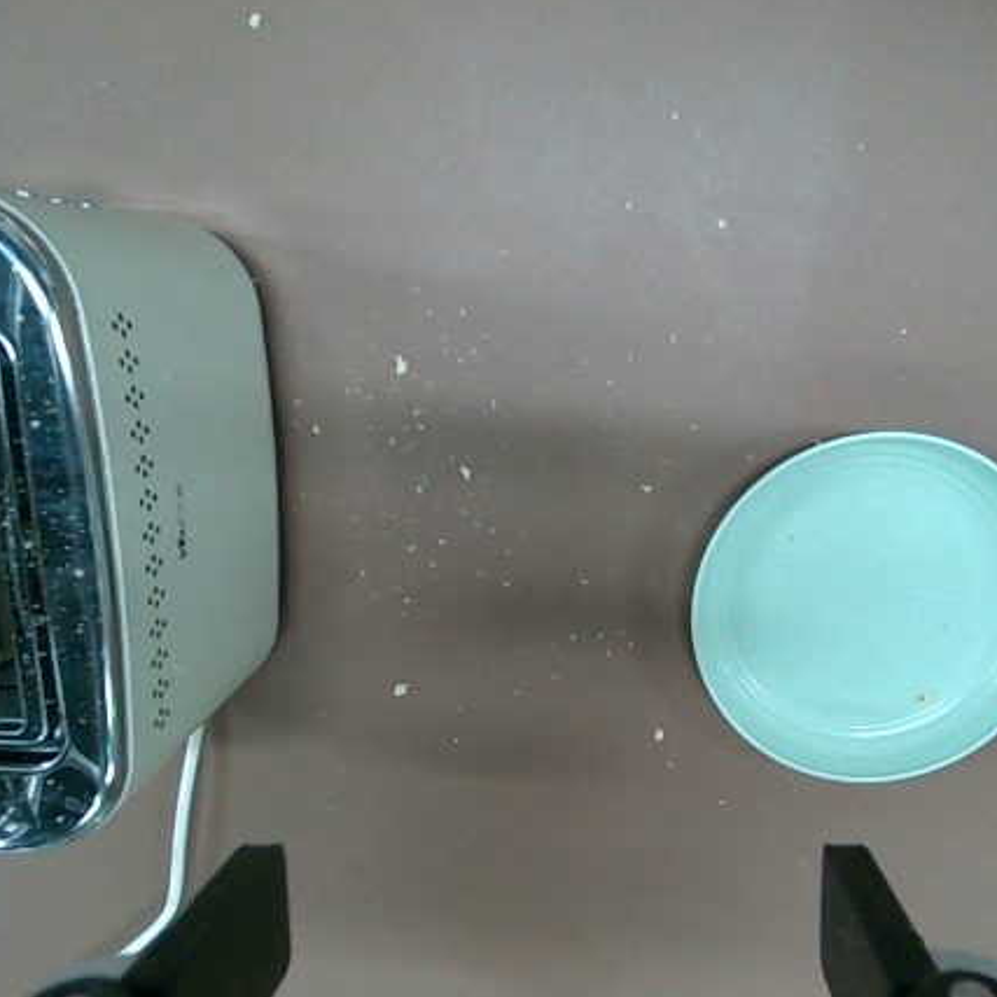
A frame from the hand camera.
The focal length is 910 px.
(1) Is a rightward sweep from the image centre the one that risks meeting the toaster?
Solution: no
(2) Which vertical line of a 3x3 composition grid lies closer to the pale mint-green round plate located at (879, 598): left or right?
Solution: right
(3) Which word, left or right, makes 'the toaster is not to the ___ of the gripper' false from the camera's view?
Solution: left
